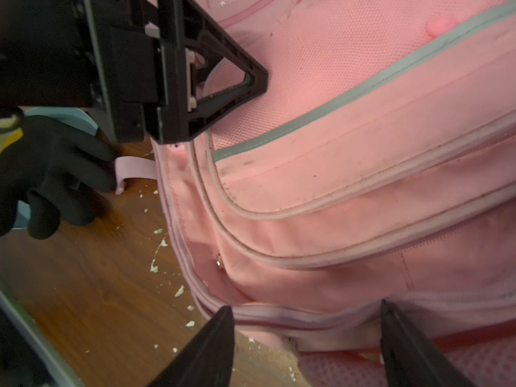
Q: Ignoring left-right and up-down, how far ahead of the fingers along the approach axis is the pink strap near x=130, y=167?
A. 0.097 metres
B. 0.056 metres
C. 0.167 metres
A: C
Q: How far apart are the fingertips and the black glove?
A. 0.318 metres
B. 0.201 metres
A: A
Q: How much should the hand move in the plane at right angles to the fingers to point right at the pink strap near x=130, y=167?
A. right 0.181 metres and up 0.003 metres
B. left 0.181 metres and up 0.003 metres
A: B
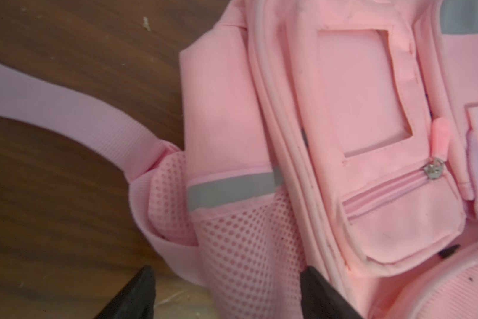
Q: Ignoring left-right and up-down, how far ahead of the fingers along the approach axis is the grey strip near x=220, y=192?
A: 0.010 metres.
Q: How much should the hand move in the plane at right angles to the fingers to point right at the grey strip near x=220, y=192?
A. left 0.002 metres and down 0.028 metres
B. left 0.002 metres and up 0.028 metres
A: B
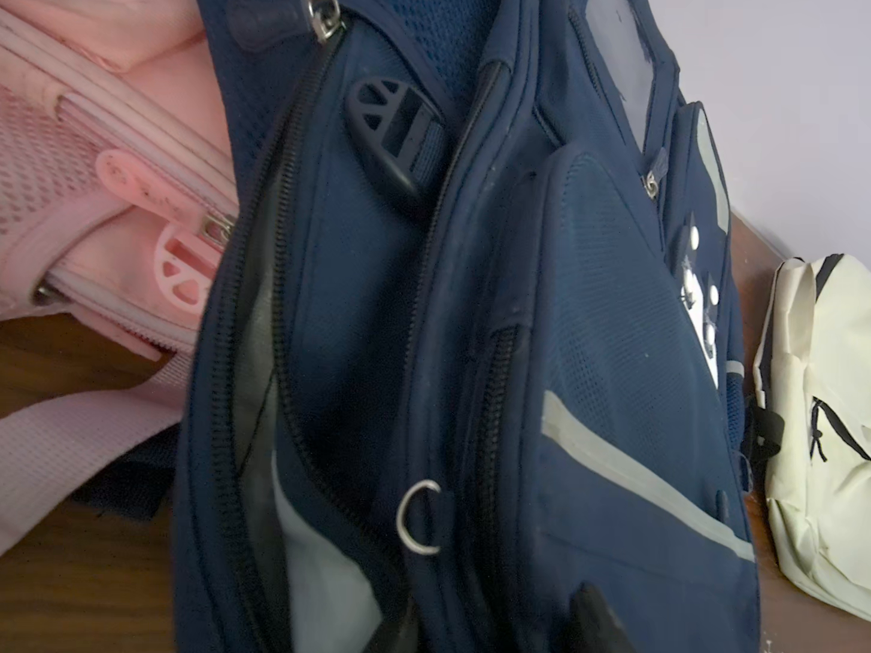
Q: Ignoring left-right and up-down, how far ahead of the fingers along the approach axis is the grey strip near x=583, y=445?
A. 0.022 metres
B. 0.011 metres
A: A
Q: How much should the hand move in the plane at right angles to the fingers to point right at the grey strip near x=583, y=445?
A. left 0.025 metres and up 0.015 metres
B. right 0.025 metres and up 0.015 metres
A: B
